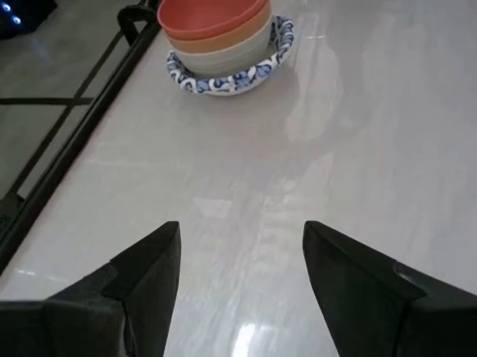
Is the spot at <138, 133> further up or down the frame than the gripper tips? up
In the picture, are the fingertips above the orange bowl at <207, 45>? no
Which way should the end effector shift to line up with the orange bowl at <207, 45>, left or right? left
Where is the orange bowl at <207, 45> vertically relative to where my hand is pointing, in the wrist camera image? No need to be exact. up 0.08 metres
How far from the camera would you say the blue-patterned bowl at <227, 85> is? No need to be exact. around 0.46 metres
